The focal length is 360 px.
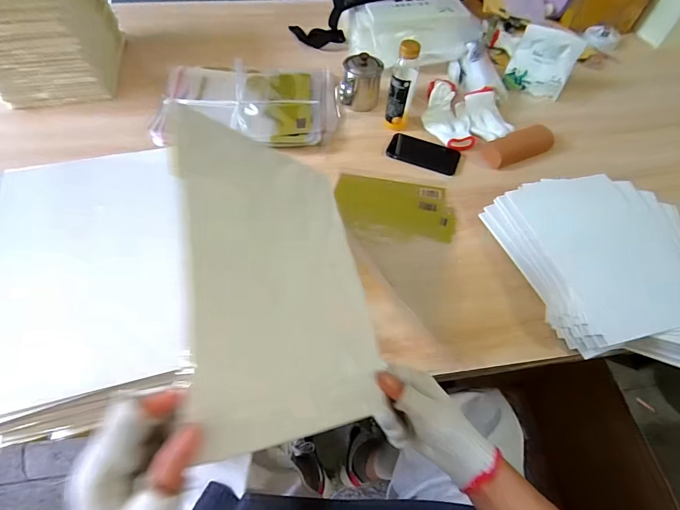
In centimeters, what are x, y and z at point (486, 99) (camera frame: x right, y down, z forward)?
(33.4, -35.3, 81.3)

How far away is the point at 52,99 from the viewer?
0.778m

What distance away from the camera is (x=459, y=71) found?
0.874m

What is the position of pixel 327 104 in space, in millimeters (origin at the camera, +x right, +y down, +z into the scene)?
(-27, -343, 815)

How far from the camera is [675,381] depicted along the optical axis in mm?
1299

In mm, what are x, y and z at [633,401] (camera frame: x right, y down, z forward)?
(1064, 533, 1296)

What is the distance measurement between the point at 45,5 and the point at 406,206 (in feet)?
2.472

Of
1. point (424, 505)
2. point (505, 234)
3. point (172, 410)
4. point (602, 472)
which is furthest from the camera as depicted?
point (602, 472)

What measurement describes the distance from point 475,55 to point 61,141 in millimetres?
960

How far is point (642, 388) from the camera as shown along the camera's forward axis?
1261mm

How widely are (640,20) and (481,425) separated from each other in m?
1.207

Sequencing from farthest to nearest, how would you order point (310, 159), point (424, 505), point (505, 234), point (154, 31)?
1. point (154, 31)
2. point (310, 159)
3. point (505, 234)
4. point (424, 505)

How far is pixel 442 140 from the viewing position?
0.765 meters

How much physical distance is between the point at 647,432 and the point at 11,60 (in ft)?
6.469

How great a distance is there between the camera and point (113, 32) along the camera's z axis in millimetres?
887

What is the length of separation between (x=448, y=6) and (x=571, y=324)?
32.41 inches

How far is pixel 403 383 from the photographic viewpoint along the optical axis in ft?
1.215

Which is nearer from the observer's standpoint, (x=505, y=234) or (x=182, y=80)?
(x=505, y=234)

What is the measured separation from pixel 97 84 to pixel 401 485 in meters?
0.983

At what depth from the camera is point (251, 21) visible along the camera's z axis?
102.7 centimetres

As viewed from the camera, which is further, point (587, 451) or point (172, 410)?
point (587, 451)

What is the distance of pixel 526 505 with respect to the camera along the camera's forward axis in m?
0.334

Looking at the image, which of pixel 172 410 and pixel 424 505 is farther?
pixel 424 505
